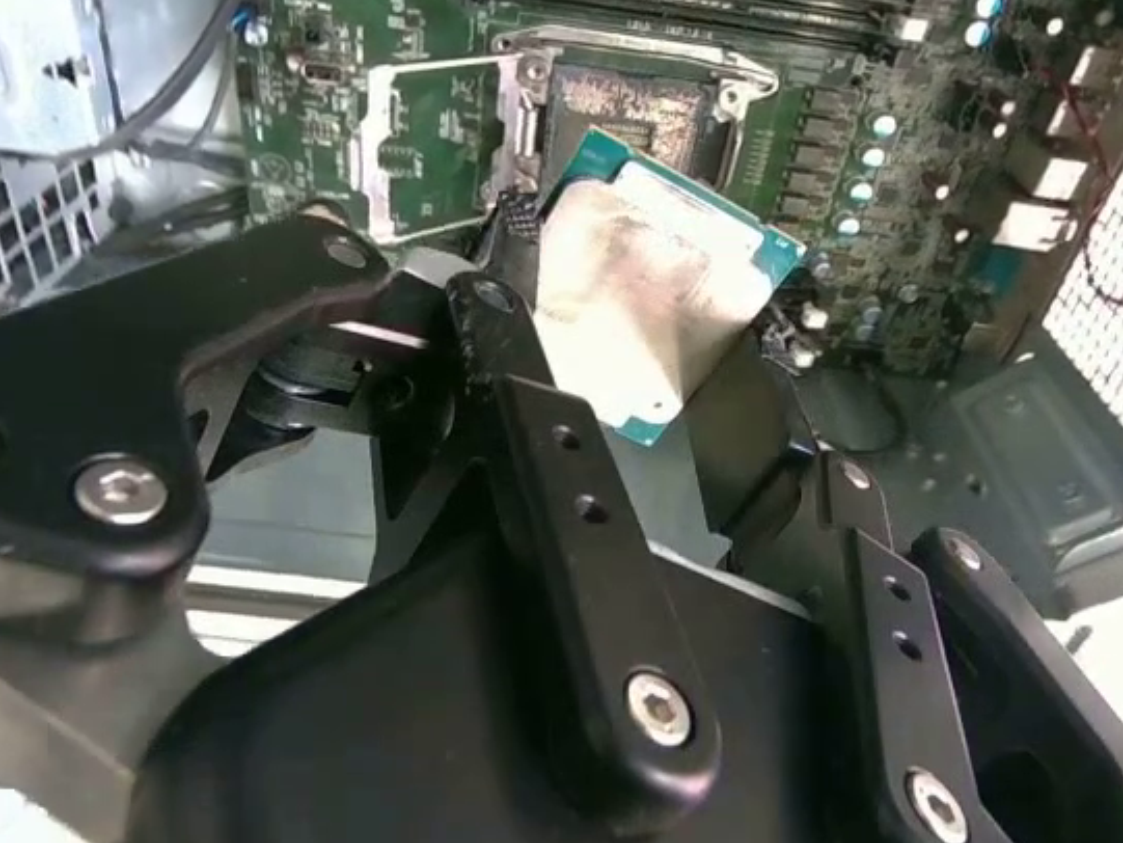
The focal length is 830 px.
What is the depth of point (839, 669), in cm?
8.0
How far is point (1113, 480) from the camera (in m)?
0.252
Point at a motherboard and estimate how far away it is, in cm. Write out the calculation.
Position in the image: (835, 40)
Opposite edges: (243, 117), (1070, 117)
Size in the image = 1070 − 243 = 827 px
True size ≈ 29.6 cm
Depth = focal length × true size / size in the image = 830 × 29.6 / 827 = 29.7 cm
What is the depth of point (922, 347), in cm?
35.9
